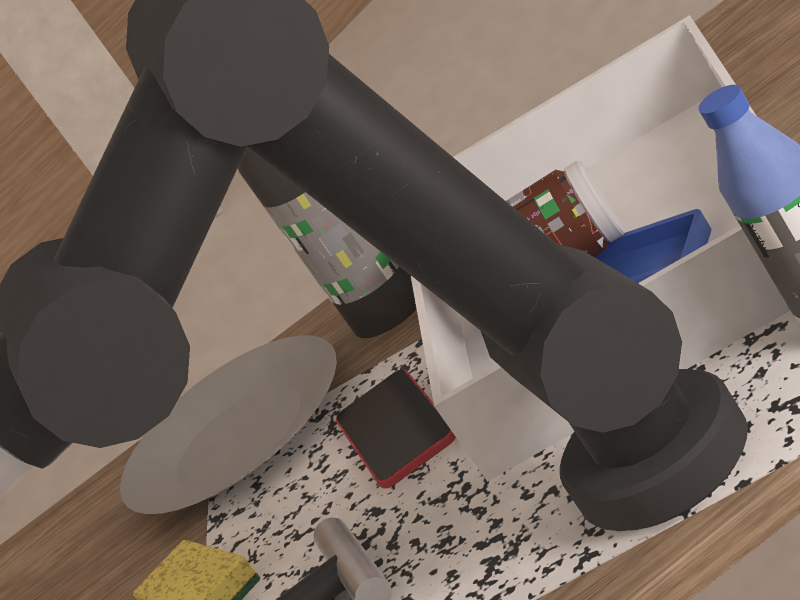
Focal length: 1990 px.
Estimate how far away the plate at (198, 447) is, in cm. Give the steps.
True span ~ 22.3 cm
Opposite edges: (126, 505), (330, 344)
Span in pixels = sqrt((330 - 126)**2 + (505 - 344)**2) = 260 px
Distance from the camera = focal length * true span / span in pixels = 1990 * 22.3 / 260 = 170.7 cm
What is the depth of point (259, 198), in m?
1.70
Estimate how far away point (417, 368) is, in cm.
165.4
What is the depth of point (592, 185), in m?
1.55
